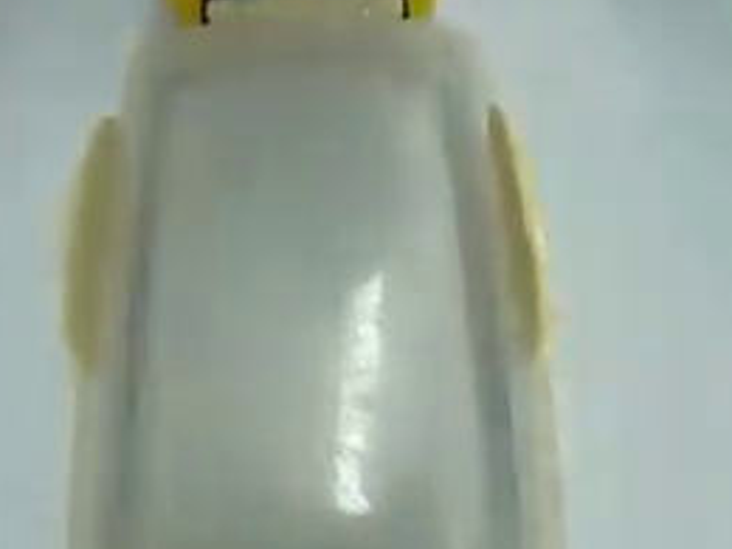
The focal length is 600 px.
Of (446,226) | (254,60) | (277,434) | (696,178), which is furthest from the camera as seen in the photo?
(696,178)

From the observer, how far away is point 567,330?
0.17 metres

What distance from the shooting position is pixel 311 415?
130 mm

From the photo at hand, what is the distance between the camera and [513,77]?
0.694ft

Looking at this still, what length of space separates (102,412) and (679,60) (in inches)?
10.42

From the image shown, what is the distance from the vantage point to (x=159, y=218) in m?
0.15

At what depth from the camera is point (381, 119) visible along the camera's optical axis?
16.8 cm

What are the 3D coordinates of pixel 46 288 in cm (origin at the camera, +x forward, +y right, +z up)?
(15.9, -9.4, -0.2)

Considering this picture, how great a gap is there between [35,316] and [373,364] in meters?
0.10

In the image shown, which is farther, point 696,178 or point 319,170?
point 696,178

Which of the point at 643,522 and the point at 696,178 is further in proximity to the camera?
the point at 696,178

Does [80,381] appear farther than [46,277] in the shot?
No

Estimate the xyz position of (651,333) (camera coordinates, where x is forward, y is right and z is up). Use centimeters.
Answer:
(16.8, 8.8, -1.6)

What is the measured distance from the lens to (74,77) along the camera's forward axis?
19.9cm

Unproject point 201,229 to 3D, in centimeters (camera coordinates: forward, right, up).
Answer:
(14.9, -4.2, 1.2)

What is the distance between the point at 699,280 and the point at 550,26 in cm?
12.1

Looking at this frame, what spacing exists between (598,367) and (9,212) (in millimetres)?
189

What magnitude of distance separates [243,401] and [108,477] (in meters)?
0.04

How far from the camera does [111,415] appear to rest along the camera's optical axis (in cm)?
12.7

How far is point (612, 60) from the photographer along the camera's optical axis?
8.82 inches

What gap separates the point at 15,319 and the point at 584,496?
169 mm

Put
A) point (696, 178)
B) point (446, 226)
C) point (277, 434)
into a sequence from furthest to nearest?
1. point (696, 178)
2. point (446, 226)
3. point (277, 434)

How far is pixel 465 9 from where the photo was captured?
0.23m
